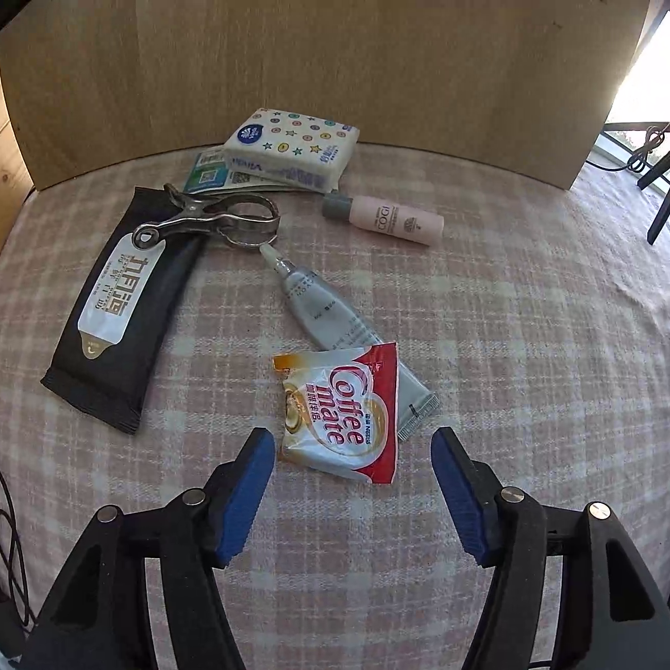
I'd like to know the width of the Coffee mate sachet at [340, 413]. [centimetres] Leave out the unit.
4.9
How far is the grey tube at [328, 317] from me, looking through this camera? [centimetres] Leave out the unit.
15.0
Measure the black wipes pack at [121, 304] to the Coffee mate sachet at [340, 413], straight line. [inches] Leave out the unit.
5.1
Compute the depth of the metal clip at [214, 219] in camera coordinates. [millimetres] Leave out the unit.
145
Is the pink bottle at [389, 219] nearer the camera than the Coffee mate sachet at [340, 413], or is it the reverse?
Coffee mate sachet
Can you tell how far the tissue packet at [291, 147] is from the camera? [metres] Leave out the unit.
0.154
